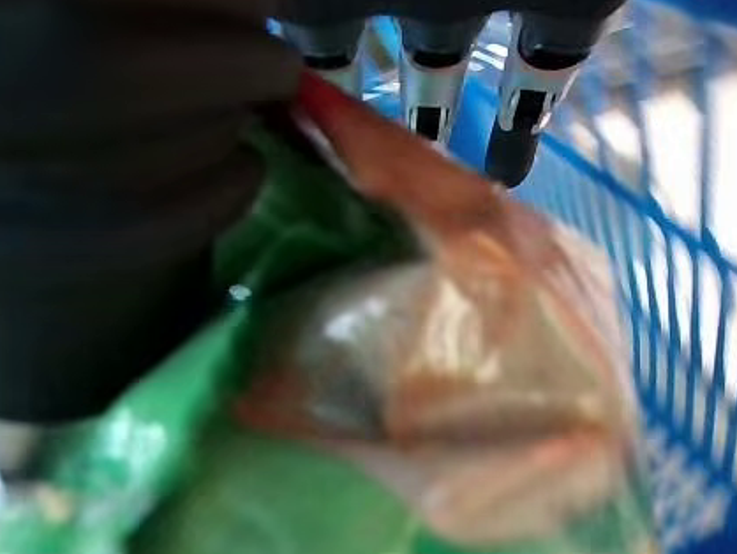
**Is pixel (x=279, y=52) nearer than 10cm to the camera or not?**
Yes.

**Depth of pixel (x=517, y=397) from the viewer, in centimeters? A rough figure will do. Reply in plain English.**
It's roughly 7cm from the lens.

**What depth does the camera see pixel (x=129, y=290) at, in centimeters? A rough figure will do. Reply in plain English.**
I'd estimate 6cm.

**Using depth, how far is pixel (x=540, y=542) from pixel (x=279, y=52), in centimeters? A rough figure will do. Reply in plain English.**
My estimate is 7cm.

**Say how far pixel (x=349, y=390) is from pixel (x=561, y=505). Give it in centimeters. A rough figure will do. Reply in plain English.**
Close to 3cm.

